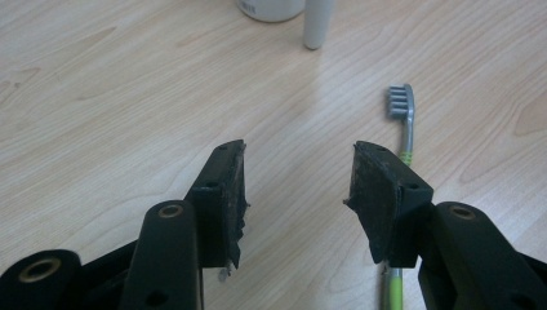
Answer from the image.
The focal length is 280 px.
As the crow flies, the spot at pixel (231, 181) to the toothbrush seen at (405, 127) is 16 centimetres.
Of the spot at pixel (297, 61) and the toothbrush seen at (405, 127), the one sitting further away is the spot at pixel (297, 61).
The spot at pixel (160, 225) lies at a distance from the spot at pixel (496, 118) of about 24 centimetres.
